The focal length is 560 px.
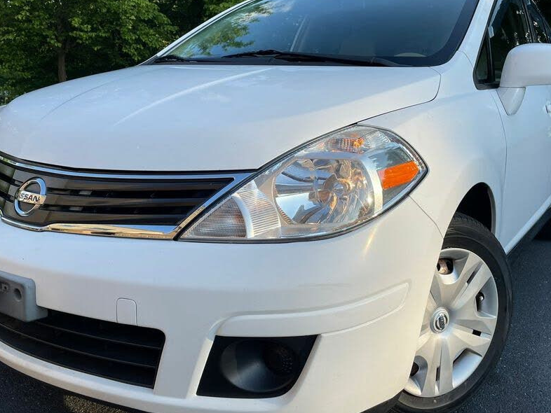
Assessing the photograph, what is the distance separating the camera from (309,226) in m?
1.35

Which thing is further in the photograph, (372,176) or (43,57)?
(43,57)

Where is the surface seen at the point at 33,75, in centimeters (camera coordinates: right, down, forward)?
(-821, -447, 1850)

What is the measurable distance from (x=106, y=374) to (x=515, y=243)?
1.87 meters

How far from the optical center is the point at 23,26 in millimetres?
15137

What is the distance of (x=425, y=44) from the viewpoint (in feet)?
7.28

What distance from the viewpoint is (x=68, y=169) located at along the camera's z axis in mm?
1506

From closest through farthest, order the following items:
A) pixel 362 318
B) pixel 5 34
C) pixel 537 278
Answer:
pixel 362 318 → pixel 537 278 → pixel 5 34

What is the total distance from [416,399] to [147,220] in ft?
3.27

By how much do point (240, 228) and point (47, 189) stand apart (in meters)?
0.57

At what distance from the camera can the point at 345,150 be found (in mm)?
1467

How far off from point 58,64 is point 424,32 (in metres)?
16.9

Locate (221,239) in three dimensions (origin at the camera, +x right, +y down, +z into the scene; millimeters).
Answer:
(-130, 77, 1335)

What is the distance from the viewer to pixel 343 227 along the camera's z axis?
135 cm

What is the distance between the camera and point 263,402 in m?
1.37

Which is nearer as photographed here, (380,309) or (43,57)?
(380,309)

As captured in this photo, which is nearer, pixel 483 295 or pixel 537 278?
pixel 483 295

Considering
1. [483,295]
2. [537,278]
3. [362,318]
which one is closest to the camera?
[362,318]

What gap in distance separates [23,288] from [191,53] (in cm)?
170

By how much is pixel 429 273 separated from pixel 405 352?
0.22m

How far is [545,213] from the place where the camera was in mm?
3157

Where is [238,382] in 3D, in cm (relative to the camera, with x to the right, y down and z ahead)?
(-9, 43, 138)

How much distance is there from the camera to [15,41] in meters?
15.5
